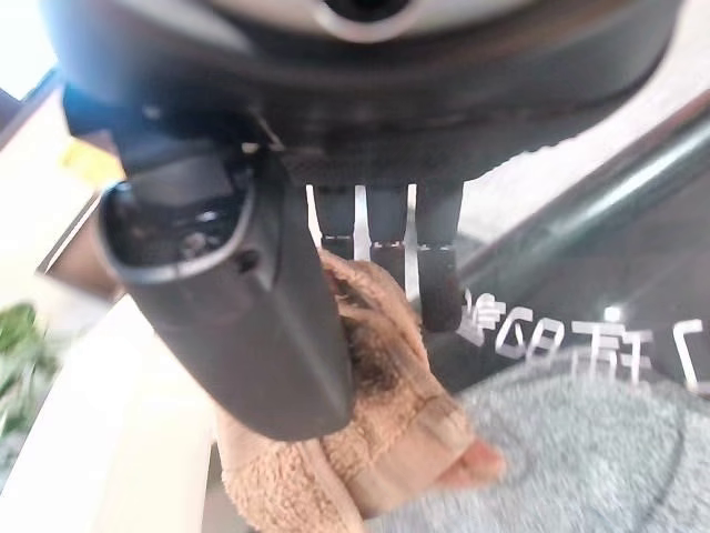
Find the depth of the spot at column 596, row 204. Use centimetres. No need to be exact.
16 centimetres.
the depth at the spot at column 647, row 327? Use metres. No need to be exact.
0.13 metres.
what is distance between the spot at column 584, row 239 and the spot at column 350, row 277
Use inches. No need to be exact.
5 inches.
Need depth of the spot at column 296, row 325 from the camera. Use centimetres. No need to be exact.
6 centimetres.
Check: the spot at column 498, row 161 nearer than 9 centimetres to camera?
Yes.
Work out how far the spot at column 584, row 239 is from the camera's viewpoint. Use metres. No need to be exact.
0.15 metres.
